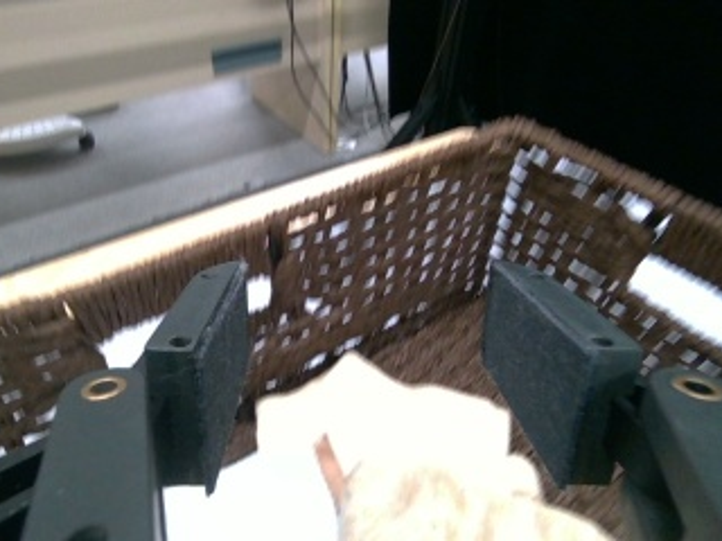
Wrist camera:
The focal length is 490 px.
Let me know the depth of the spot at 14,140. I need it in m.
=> Looks like 1.43 meters.
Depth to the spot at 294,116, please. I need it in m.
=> The spot at 294,116 sits about 1.73 meters away.
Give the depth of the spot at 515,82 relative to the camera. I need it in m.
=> Maybe 1.43 meters.
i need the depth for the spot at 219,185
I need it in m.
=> The camera is 1.49 meters from the spot at 219,185.
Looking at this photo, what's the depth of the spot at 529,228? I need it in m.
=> Maybe 0.27 meters.
